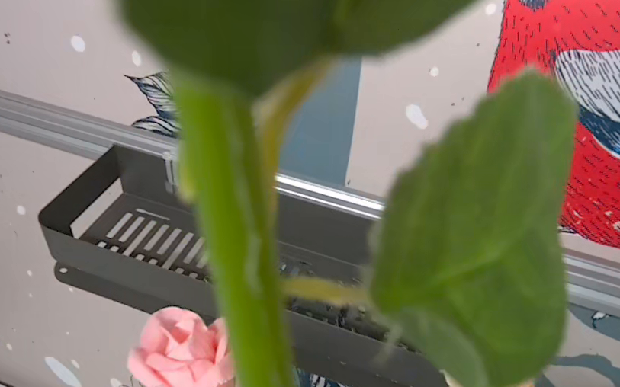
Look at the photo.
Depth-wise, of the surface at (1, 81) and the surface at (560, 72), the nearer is the surface at (560, 72).
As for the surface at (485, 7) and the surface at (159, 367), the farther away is the surface at (485, 7).
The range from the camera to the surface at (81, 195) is 47.4 cm.
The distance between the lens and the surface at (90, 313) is 67.6 cm.
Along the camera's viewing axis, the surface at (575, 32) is 42.6 cm out.
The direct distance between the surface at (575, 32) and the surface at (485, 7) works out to 7.2 cm.
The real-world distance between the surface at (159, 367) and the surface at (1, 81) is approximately 50.8 cm.
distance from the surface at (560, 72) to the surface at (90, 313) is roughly 60.7 cm
